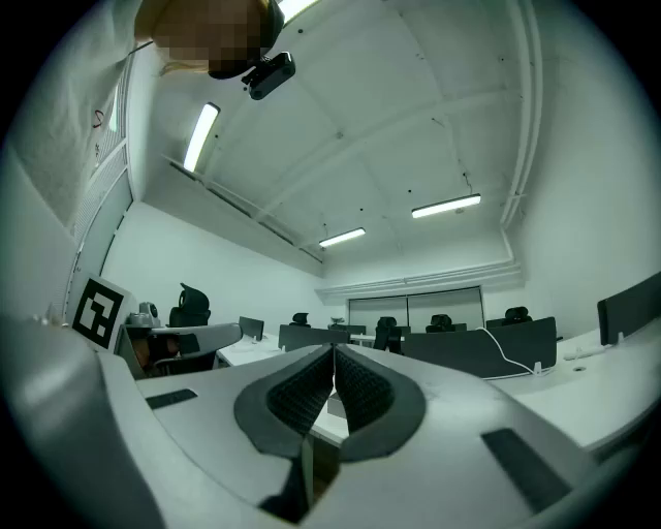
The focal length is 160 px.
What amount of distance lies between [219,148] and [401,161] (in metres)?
2.94

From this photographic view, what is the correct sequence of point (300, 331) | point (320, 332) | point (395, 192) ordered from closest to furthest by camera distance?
point (320, 332) < point (300, 331) < point (395, 192)

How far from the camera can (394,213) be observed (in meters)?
2.87

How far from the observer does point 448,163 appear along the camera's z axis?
1.90 m

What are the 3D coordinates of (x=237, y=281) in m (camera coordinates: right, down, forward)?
(-1.859, 0.350, 2.764)

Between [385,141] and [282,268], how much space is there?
129.28 inches

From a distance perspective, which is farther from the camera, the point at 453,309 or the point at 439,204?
the point at 453,309

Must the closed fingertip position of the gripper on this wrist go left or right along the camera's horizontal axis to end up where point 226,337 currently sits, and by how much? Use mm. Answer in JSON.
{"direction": "left", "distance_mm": 112}

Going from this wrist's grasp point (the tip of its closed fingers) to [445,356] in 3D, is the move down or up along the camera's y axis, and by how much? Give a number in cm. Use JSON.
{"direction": "down", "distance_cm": 39.4}

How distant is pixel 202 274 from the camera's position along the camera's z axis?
90.25 inches

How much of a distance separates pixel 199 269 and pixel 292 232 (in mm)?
2314

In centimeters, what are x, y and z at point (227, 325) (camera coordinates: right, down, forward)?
(-11.7, 7.0, 15.0)

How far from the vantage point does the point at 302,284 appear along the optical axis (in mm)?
4027

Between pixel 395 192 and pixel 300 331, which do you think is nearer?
pixel 300 331

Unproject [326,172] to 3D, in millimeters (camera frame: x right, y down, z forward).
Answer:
(-92, -1563, 2437)

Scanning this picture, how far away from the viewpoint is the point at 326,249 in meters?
4.58

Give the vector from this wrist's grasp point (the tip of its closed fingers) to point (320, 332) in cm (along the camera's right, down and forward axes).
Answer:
(-7.7, 44.6, 97.3)

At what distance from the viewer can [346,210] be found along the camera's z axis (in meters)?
3.17

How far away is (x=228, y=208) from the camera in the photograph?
2.89 m

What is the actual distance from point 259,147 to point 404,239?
11.802ft

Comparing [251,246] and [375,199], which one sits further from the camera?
[251,246]

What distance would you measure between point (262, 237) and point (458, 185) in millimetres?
4156

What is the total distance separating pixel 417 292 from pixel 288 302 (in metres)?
3.07

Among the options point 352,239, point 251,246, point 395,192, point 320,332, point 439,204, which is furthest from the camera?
point 352,239

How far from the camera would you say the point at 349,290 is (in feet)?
13.22

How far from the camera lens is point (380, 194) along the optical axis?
8.875 feet

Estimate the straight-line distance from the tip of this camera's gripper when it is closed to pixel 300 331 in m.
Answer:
1.23
